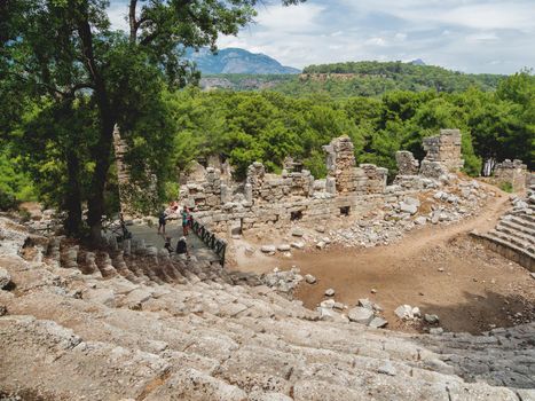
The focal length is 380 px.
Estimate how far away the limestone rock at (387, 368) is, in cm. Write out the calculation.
Edges: (376, 370), (396, 370)
True size: about 22.5 cm
Size in the image = 396 - 376 = 20 px
Depth = focal length * true size / size in the image = 380 * 22.5 / 20 = 427.5 cm
